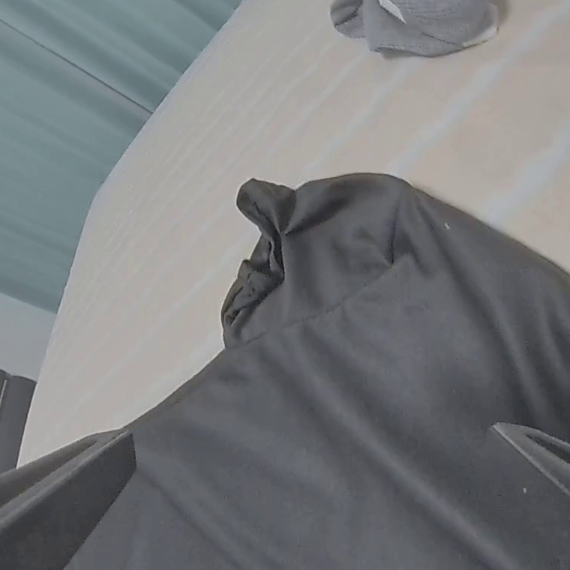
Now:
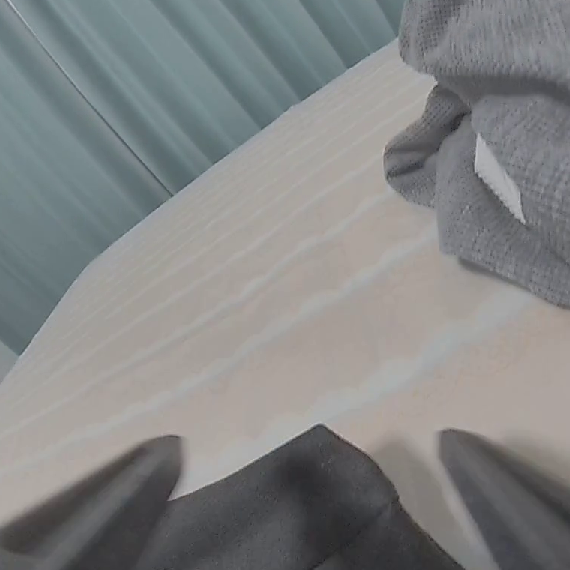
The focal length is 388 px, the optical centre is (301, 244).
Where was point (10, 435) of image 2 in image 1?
[97, 320]
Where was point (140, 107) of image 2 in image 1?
[98, 40]
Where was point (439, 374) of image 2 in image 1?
[380, 105]
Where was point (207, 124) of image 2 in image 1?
[162, 36]
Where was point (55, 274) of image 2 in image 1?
[61, 221]
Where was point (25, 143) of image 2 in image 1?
out of view
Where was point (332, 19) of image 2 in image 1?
out of view
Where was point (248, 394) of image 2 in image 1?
[284, 165]
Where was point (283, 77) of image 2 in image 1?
out of view
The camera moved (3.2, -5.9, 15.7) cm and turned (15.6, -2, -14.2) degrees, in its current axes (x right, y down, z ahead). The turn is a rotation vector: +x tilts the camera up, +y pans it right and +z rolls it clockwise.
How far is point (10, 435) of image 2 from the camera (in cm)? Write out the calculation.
Same point in image 1: (97, 320)
Lens distortion: too large to triangulate
Depth ≈ 42.7 cm
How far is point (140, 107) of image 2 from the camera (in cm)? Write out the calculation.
Same point in image 1: (98, 40)
Lens distortion: too large to triangulate
Depth ≈ 129.8 cm
